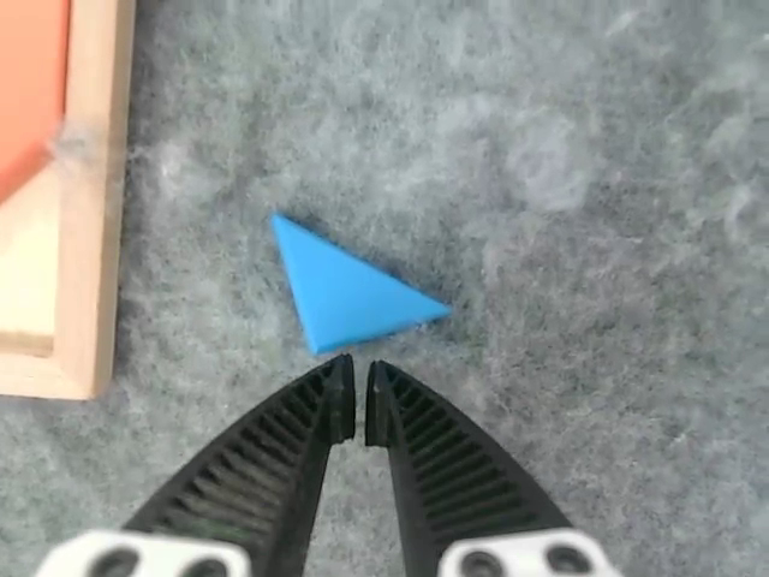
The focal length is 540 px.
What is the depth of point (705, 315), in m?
0.139
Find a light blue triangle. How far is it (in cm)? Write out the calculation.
Pixel: (343, 295)
Opposite edges: (311, 352), (363, 260)
Apparent size = sqrt((363 - 311)^2 + (352 - 260)^2) = 106 px
Physical size: about 2.4 cm
Depth = focal length * physical size / apparent size = 540 * 2.4 / 106 = 12.2 cm
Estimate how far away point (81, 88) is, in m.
0.117
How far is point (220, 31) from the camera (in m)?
0.126
